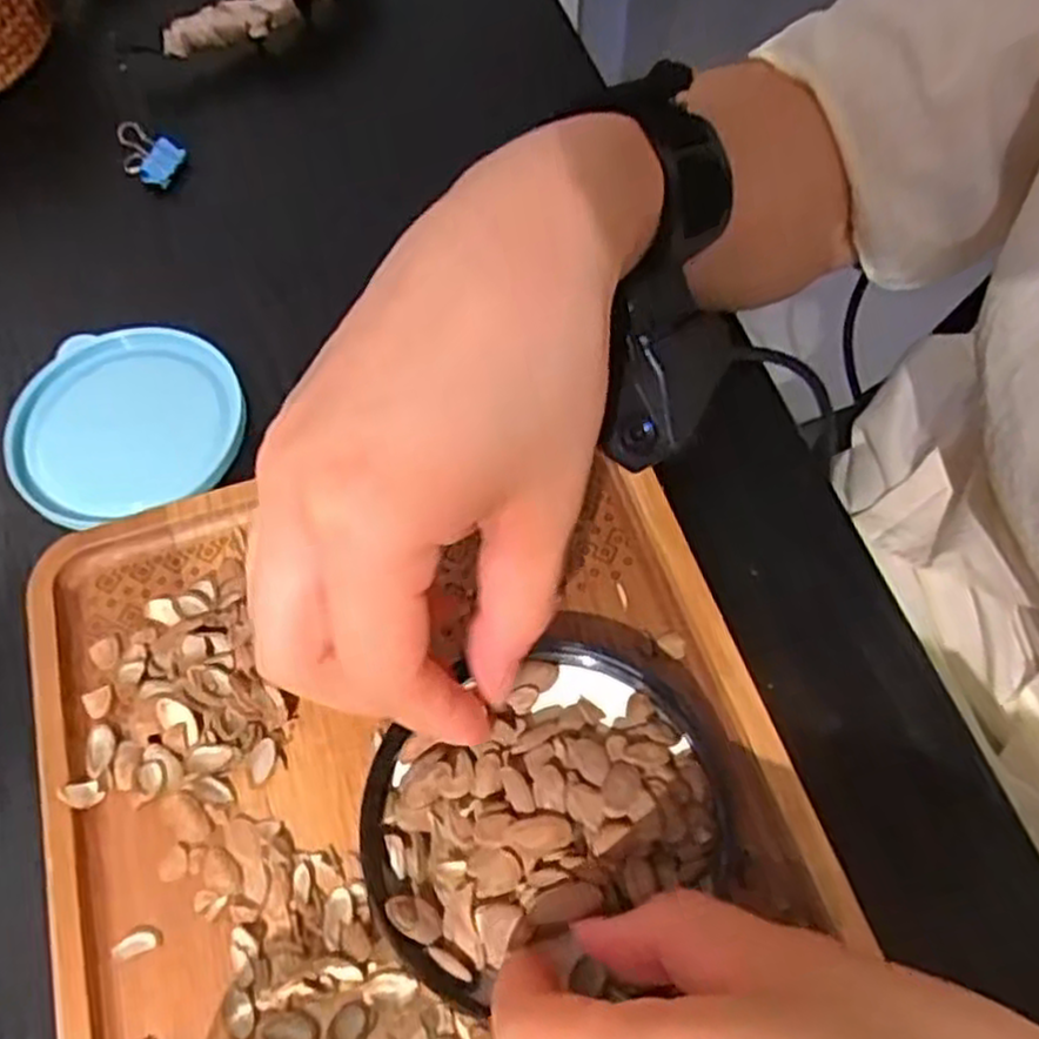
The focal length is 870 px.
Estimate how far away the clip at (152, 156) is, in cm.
37.3
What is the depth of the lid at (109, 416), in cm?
31.4
